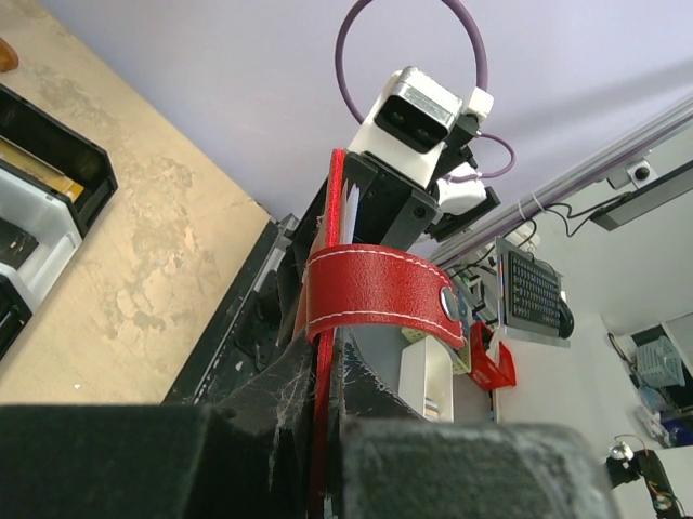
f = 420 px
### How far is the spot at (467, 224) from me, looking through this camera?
Around 63.4 centimeters

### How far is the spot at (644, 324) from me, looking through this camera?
Around 282.4 centimeters

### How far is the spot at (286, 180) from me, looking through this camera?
Around 93.4 centimeters

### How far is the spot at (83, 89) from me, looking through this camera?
Around 72.0 centimeters

